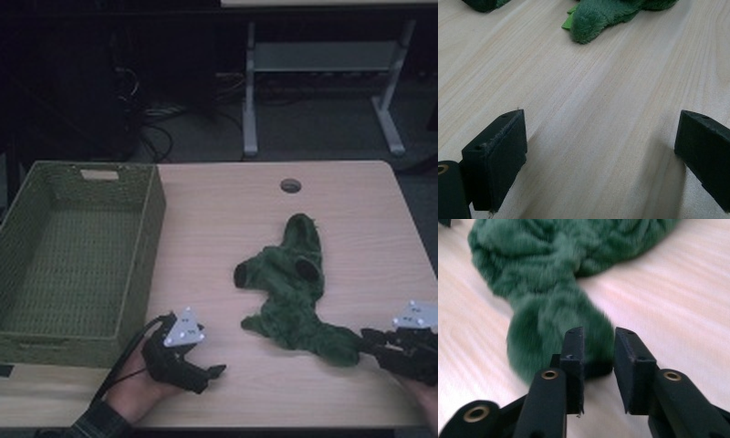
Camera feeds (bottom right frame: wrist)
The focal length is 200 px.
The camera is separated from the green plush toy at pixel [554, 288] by 152 millimetres.
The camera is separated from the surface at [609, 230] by 173 millimetres.
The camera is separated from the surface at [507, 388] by 138 millimetres.
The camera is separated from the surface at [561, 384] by 64 millimetres.
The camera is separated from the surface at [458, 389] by 140 millimetres.
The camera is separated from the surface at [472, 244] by 161 millimetres.
